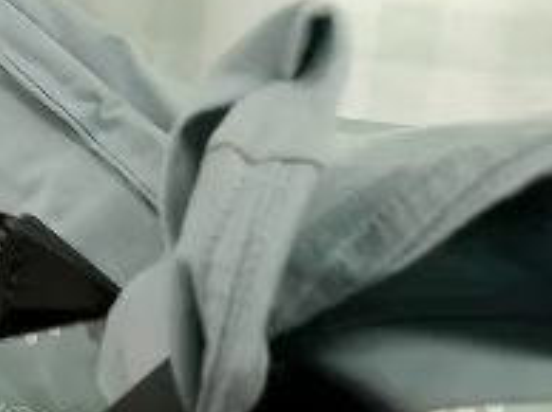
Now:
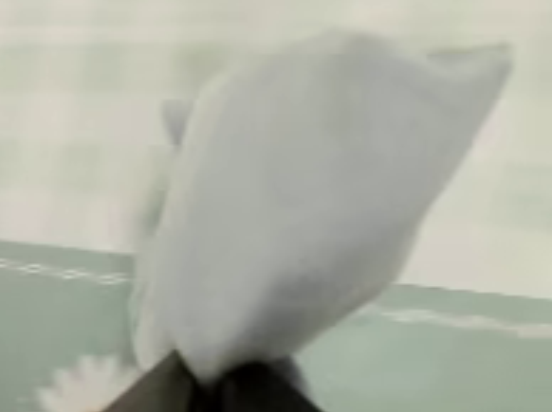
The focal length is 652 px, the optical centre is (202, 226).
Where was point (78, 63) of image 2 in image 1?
out of view
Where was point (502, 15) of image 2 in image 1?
out of view
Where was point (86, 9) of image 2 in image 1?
out of view
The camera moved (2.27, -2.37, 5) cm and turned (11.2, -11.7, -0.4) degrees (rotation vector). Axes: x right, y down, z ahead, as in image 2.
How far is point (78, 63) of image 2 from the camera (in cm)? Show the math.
Match in image 1: out of view, so can't triangulate
Depth ≈ 50.5 cm
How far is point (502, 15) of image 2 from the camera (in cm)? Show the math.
Match in image 1: out of view, so can't triangulate
Depth ≈ 38.8 cm
